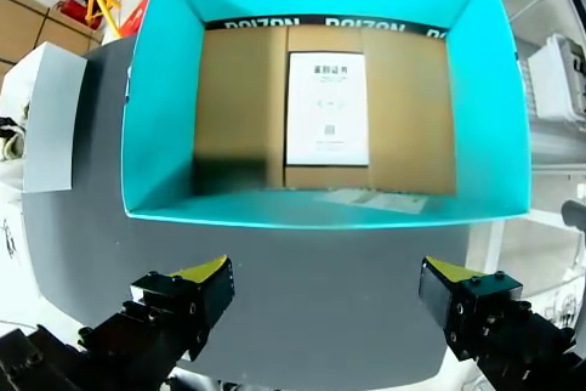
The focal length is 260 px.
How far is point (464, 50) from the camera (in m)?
0.294
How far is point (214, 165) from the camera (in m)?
0.339
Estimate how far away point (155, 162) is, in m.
0.244
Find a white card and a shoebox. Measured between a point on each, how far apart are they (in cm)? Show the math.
White card: at (325, 90), depth ≈ 34.4 cm
Shoebox: at (358, 108), depth ≈ 34.5 cm
Offset across the image ≈ 5.2 cm
Depth offset = 34.5 - 34.4 = 0.1 cm
Straight-line distance = sqrt(offset across the image^2 + depth offset^2) = sqrt(5.2^2 + 0.1^2) = 5.2 cm
